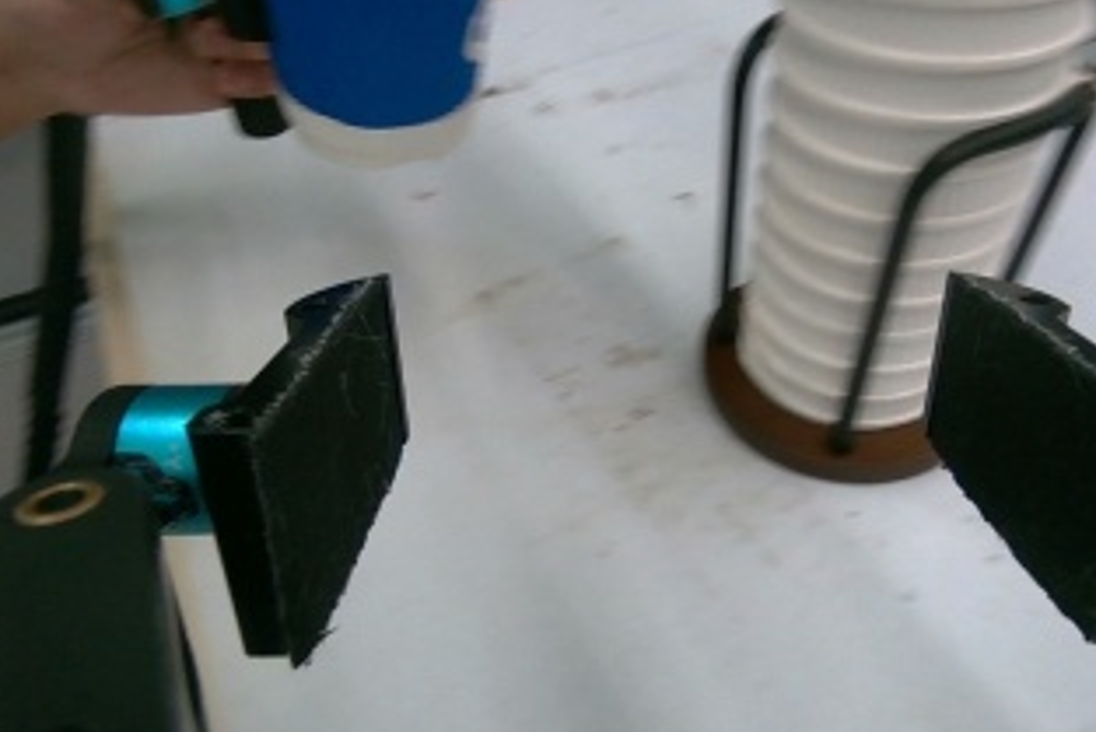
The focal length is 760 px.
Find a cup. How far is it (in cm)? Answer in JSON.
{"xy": [376, 5], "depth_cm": 18.3}
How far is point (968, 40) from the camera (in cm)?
16.8
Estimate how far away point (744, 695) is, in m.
0.213
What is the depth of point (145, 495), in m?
0.067
